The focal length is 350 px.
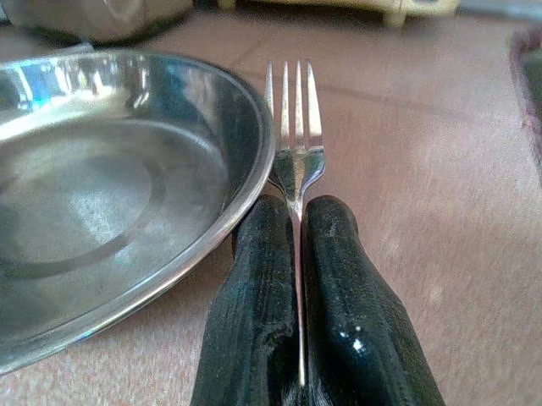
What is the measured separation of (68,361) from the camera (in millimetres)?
98

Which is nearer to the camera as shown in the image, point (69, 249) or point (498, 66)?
point (69, 249)

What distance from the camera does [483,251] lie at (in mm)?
127

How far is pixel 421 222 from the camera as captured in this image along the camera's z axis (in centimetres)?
13.8

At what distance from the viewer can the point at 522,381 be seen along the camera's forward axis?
0.305 ft

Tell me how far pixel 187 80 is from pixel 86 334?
0.432ft

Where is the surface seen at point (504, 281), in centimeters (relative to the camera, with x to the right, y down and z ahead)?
(8.1, 2.8, 11.8)

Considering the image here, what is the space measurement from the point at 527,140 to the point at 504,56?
0.116 metres

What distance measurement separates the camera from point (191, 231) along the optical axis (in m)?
0.131

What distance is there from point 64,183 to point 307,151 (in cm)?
11.2

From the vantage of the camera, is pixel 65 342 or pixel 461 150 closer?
pixel 65 342

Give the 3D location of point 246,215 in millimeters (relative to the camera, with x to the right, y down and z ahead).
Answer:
(-7, 4, 96)

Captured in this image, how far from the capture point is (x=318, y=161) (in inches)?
4.99

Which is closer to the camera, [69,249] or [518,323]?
[518,323]

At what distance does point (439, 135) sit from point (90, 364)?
18.5cm

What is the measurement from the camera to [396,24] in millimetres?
295

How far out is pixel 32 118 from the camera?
18.3 centimetres
